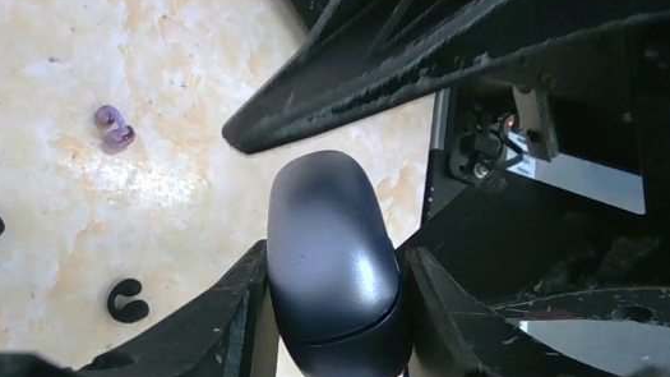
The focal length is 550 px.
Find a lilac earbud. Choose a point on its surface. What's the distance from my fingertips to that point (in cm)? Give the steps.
Where the fingertips would meet: pixel (340, 261), depth ≈ 14.9 cm
Lilac earbud: pixel (119, 137), depth ≈ 34.6 cm
Ahead = object depth - fingertip depth = 34.6 - 14.9 = 19.7 cm
Right of the fingertips ≈ -13.9 cm
Down from the fingertips ≈ -5.2 cm
Total distance = √(ahead² + right² + down²) = √(19.7² + (-13.9)² + (-5.2)²) = 24.7 cm
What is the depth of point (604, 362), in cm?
55.1
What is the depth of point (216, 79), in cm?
40.6
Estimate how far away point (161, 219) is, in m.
0.363
